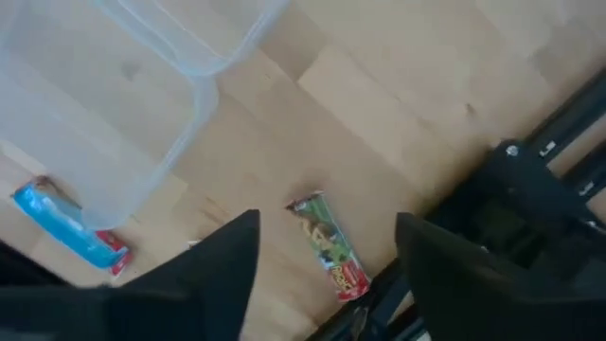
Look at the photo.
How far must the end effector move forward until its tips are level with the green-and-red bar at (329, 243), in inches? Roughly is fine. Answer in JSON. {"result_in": 6}
